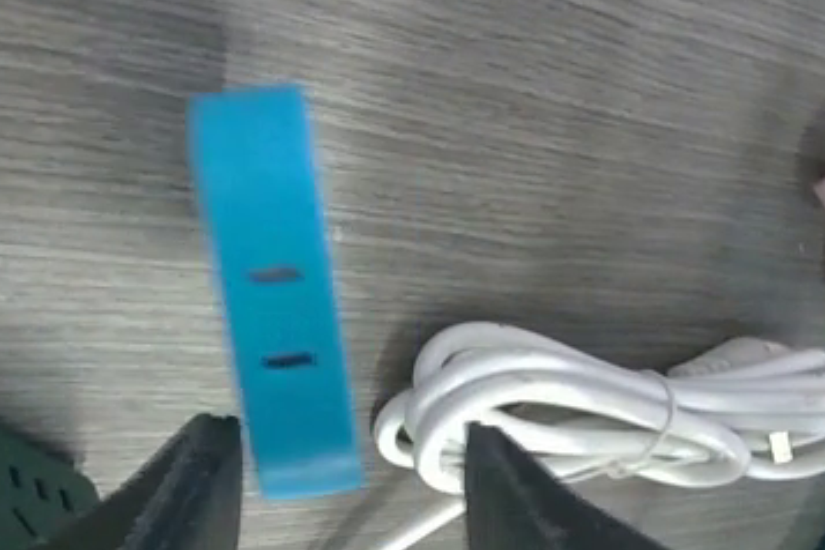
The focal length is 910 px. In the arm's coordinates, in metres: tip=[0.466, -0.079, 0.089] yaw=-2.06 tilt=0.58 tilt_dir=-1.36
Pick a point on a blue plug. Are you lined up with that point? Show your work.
Blue plug: pixel (266, 280)
Where the gripper would land: (319, 391)
Error right in the image ≈ -0.006 m
Error up in the image ≈ 0.020 m
Image right, in the arm's axes = (cos(yaw), sin(yaw)) = (cos(-2.06), sin(-2.06)) = (-0.470, -0.883)
Image up, in the arm's axes = (-sin(yaw), cos(yaw)) = (0.883, -0.470)
Move = error right · image right + error up · image up = -0.006 · (-0.470, -0.883) + 0.020 · (0.883, -0.470) = (0.020, -0.004) m
Target = tip + move = (0.466, -0.079) + (0.020, -0.004) = (0.486, -0.083) m
Length of the move = √(0.020² + (-0.004)²) = 0.02040 m
Lined up (within 0.02 m)? 0.02040 ≥ 0.02, so no
